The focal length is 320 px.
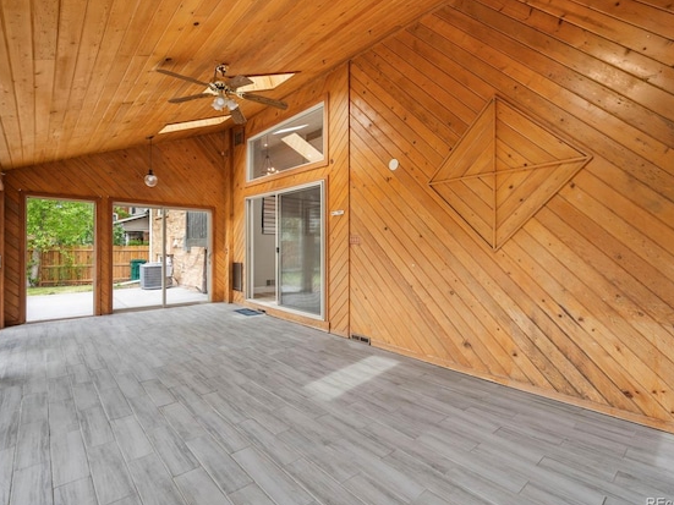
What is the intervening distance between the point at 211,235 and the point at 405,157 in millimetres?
5028

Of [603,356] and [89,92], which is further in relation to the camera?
[89,92]

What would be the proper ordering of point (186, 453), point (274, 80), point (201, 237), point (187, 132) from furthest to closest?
point (201, 237)
point (187, 132)
point (274, 80)
point (186, 453)

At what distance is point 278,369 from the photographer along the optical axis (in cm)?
328

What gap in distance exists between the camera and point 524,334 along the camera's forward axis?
9.61ft

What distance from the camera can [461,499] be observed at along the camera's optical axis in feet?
5.25

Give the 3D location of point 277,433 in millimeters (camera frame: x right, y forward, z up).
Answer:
(-401, 2146, -1207)

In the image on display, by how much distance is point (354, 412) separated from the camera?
244cm

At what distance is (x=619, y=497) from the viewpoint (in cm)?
164

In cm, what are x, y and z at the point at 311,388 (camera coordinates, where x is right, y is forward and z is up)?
(-23, 286, -120)

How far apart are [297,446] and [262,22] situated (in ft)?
10.9

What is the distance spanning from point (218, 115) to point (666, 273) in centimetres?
592

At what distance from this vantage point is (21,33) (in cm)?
194

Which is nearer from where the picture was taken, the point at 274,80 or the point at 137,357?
the point at 137,357

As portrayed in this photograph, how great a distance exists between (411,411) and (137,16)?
3.37 meters

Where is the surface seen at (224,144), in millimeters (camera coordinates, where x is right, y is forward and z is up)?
(-2527, 7213, 2411)

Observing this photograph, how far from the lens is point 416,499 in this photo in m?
1.59

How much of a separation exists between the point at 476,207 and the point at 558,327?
1.28m

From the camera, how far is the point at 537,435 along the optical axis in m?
2.18

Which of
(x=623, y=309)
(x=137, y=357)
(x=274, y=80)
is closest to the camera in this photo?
(x=623, y=309)

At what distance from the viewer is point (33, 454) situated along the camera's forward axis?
1.89 m

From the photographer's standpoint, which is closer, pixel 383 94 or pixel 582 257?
pixel 582 257

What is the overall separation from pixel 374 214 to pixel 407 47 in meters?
1.98
